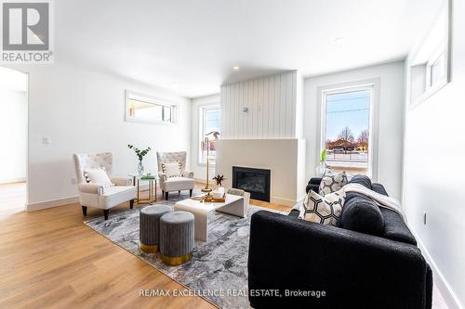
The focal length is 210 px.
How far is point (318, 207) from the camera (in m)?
1.57
